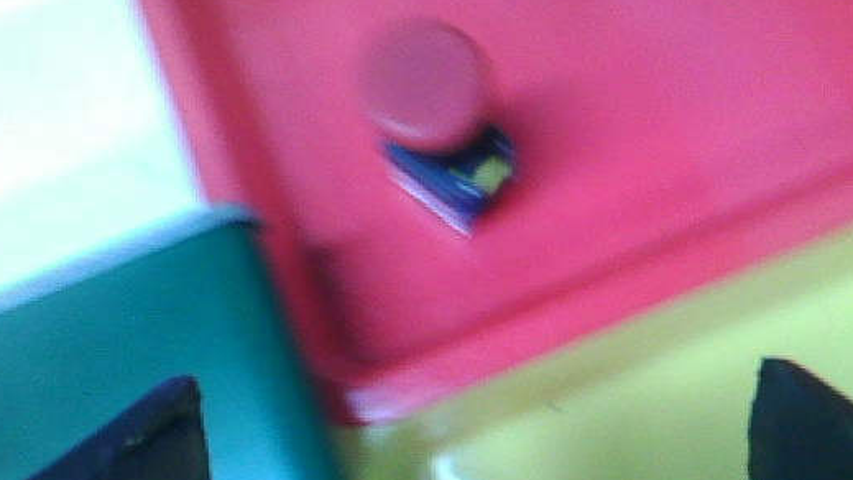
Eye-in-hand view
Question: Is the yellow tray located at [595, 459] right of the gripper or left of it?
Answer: right

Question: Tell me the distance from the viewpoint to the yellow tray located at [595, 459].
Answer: ~26.6 cm

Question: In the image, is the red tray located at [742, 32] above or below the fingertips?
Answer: above

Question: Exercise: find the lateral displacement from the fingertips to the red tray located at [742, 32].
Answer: right: 9.8 cm

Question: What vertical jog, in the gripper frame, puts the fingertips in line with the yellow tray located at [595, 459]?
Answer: down: 9.9 cm

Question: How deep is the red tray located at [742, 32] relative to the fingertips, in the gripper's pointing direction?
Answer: ~21.6 cm

